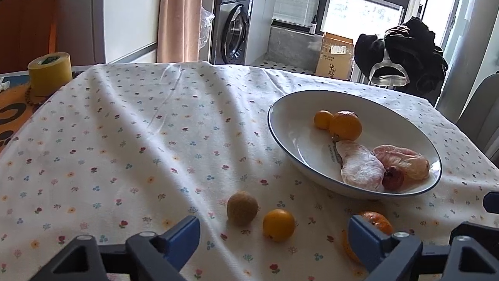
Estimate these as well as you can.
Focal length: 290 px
> For a two-finger grasp, how wide is the small orange near <279, 222>?
About 25 mm
> How far away from the viewer does the small orange near <279, 222> sit?
About 213 mm
